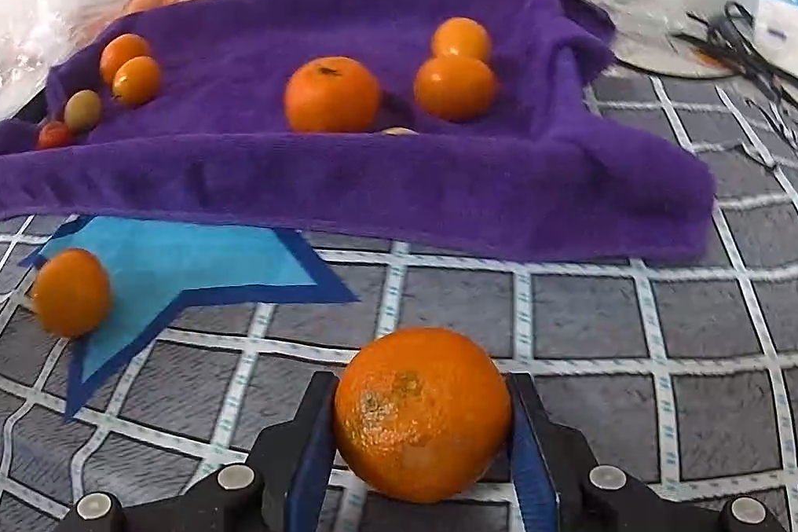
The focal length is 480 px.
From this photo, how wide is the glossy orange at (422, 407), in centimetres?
About 3.7 centimetres across.
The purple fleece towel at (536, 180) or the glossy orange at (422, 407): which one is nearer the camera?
The glossy orange, I think.
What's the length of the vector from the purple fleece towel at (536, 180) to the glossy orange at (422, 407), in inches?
About 3.4 inches apart.
